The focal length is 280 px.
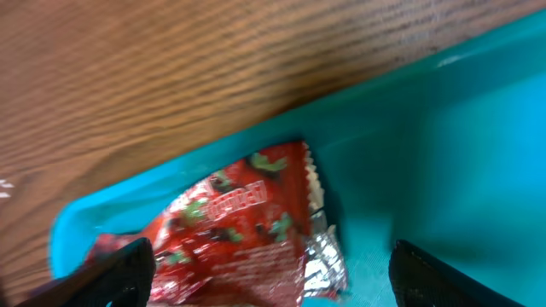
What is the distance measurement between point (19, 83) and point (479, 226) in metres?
0.23

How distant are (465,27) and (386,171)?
0.174 ft

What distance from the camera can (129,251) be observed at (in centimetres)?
8.1

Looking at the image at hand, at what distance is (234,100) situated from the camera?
117mm

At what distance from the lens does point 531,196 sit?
0.294ft

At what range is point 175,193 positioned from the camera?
0.13 metres

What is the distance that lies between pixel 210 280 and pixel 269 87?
0.08 metres

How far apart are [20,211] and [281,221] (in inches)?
7.34

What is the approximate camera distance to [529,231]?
92 mm

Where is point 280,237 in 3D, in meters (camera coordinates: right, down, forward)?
(0.003, 0.030, 0.097)

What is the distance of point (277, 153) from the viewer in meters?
0.10

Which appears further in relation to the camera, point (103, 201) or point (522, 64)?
point (103, 201)

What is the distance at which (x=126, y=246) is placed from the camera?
8.3 cm

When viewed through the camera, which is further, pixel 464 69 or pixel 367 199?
pixel 367 199

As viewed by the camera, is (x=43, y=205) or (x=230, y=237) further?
(x=43, y=205)

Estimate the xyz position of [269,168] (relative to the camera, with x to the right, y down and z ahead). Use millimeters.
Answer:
(0, 6, 100)

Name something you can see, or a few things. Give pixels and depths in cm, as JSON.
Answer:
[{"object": "red shiny wrapper", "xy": [247, 229], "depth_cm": 10.4}]

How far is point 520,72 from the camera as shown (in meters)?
0.08
